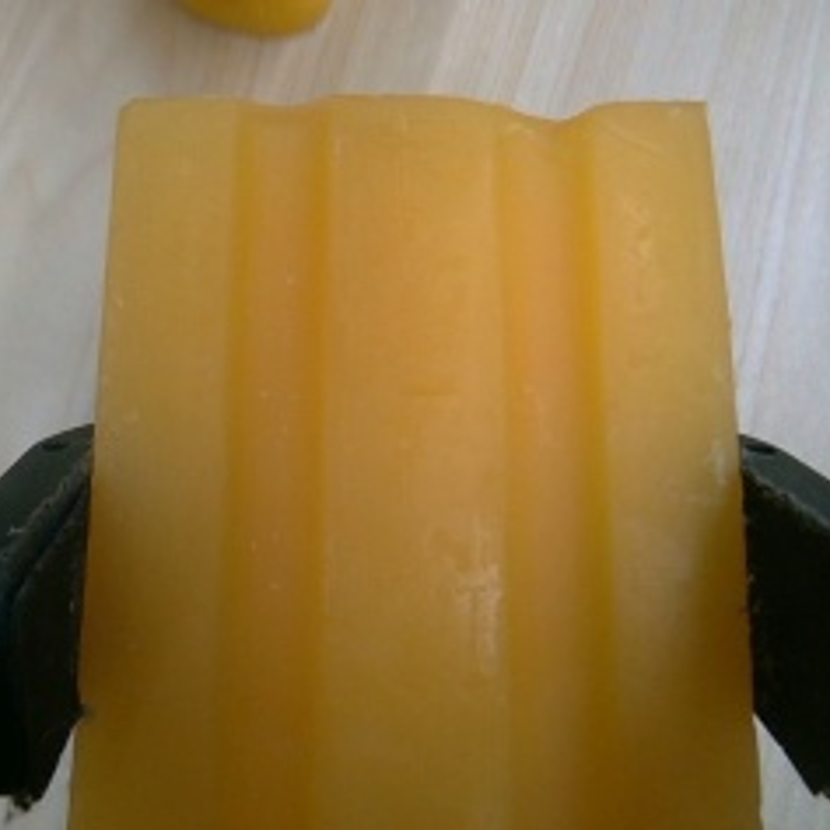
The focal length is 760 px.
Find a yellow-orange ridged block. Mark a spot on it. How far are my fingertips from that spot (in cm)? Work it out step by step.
Where the fingertips would meet: at (394, 471), depth ≈ 11.4 cm
Yellow-orange ridged block: at (415, 621), depth ≈ 7.3 cm
Forward = object depth - fingertip depth = 7.3 - 11.4 = -4.1 cm
Right of the fingertips ≈ -0.1 cm
Down from the fingertips ≈ 1.2 cm
Distance = √(forward² + right² + down²) = √((-4.1)² + (-0.1)² + 1.2²) = 4.3 cm
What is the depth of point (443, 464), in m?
0.074
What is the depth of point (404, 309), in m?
0.076
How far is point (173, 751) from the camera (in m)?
0.073
